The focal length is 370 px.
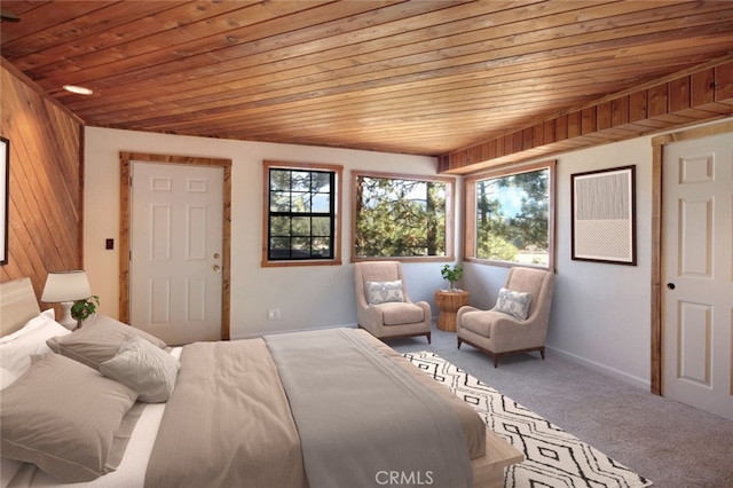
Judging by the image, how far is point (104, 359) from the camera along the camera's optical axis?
1932 millimetres

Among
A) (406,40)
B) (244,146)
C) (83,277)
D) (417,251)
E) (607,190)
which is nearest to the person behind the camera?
(406,40)

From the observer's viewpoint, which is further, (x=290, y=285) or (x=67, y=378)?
(x=290, y=285)

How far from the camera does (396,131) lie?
13.5 feet

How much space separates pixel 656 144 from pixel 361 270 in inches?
127

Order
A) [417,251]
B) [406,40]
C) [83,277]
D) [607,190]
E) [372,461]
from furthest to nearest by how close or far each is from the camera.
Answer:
[417,251] > [607,190] > [83,277] > [406,40] > [372,461]

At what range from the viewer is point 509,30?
202cm

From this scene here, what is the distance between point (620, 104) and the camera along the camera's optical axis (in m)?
2.97

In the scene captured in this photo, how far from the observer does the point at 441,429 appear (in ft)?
5.35

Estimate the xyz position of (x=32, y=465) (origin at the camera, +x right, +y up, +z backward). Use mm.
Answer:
(-1184, -786, -1327)

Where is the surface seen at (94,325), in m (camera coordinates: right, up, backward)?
(-1.59, -0.48, -2.19)

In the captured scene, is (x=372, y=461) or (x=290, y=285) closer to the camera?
(x=372, y=461)

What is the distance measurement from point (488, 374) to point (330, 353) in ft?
6.11

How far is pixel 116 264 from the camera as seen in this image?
4012 mm

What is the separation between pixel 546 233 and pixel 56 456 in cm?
451

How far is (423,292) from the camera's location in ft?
17.8

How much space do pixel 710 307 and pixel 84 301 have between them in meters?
4.85

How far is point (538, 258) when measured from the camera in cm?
448

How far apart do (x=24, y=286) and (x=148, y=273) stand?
5.56ft

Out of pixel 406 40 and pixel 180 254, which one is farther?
pixel 180 254

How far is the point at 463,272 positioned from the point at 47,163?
4.90m

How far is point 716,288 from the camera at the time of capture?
2.86 m

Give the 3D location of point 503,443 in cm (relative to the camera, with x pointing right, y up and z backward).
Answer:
(68, -100, -187)
